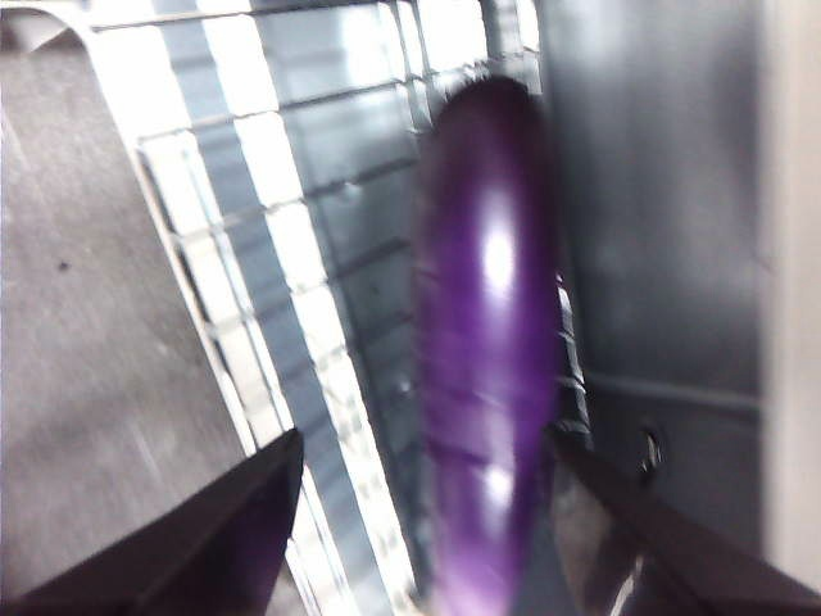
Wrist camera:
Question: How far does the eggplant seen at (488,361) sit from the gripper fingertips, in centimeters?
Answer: Approximately 3.6 cm

